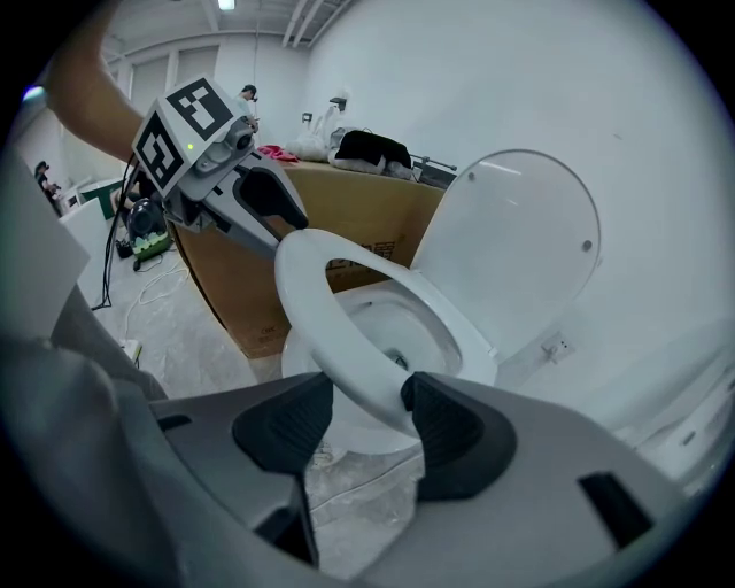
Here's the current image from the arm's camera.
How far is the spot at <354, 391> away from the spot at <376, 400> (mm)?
13

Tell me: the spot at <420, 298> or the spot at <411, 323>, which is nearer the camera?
spot at <420, 298>

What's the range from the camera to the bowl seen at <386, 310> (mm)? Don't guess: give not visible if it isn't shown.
507

